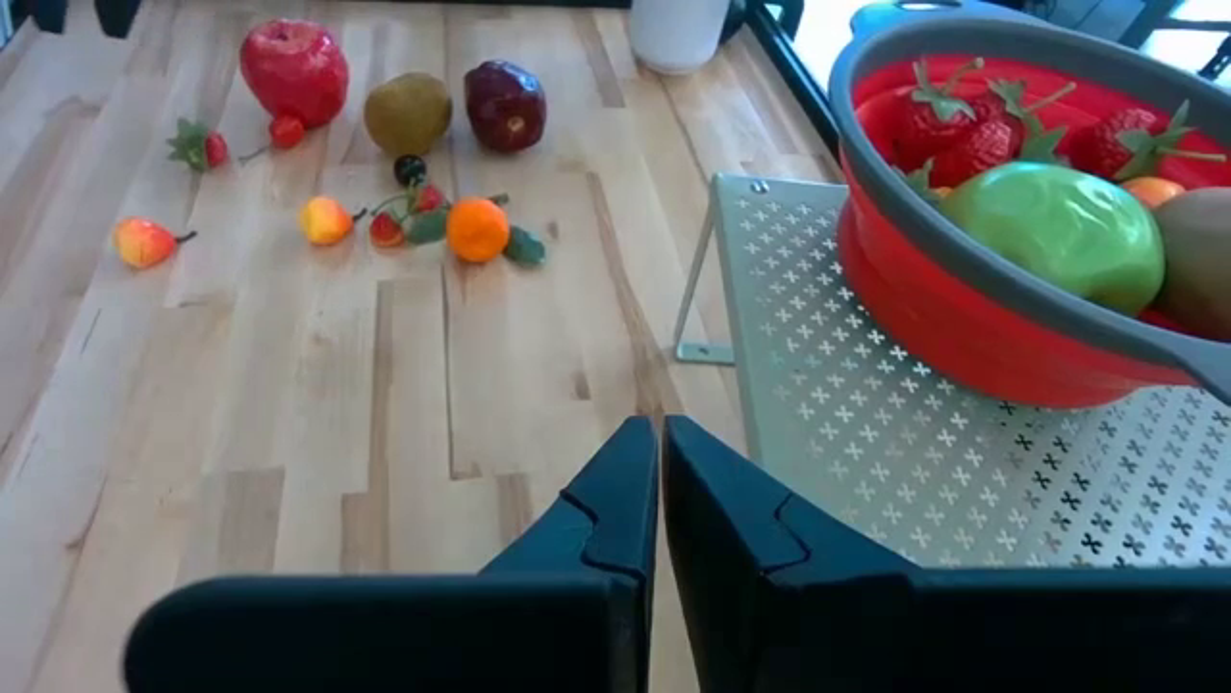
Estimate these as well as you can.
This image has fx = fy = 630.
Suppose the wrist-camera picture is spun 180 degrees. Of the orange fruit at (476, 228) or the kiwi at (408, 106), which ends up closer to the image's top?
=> the orange fruit
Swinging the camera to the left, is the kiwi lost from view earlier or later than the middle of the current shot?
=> later
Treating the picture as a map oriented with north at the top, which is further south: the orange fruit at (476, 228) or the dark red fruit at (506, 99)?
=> the orange fruit
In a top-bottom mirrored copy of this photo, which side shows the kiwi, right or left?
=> left
